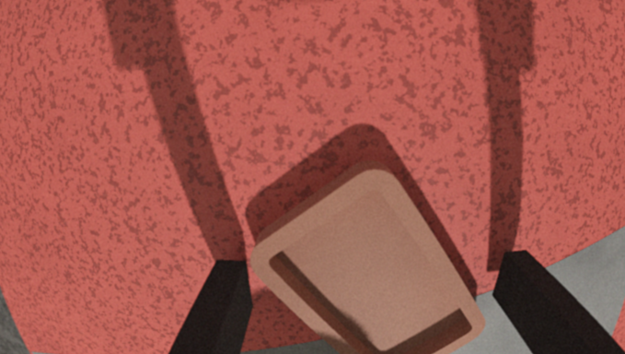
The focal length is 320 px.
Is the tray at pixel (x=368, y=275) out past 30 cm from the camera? No.
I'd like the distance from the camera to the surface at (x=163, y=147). 11.4 cm.
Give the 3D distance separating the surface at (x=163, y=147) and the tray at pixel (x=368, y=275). 9.6 cm.
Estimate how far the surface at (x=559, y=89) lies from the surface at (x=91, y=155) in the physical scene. 20.3 cm.
